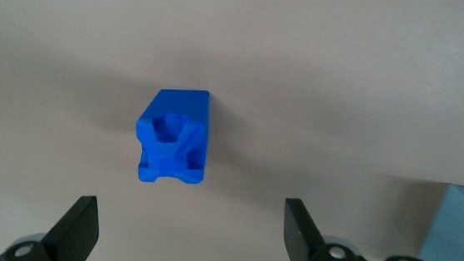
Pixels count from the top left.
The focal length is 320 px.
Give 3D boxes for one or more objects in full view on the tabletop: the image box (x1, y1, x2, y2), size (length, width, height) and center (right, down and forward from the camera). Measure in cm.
1. blue plastic block: [136, 90, 210, 184]; [4.7, 4.6, 8.8]; [-4.1, -0.2, 25.0] cm

